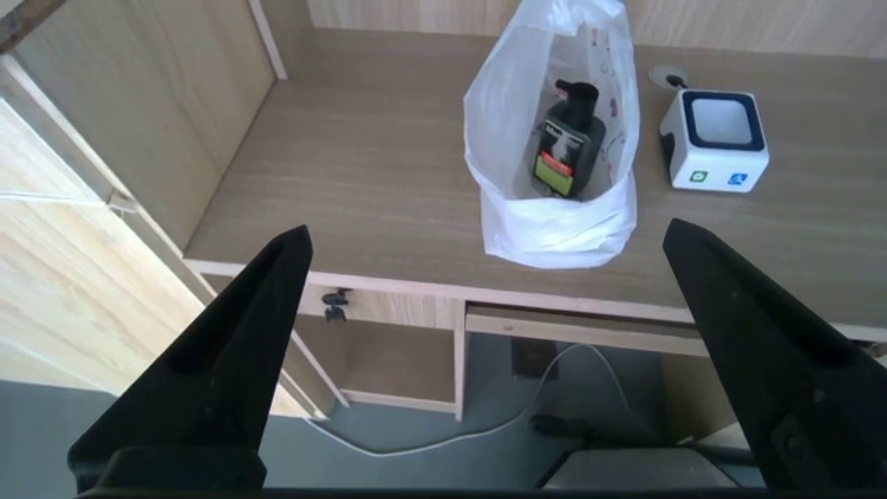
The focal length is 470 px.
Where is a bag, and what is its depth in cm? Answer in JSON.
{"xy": [564, 40], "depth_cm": 59.9}
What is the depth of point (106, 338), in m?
0.71
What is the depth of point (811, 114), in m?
0.62
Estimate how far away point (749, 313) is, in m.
0.09
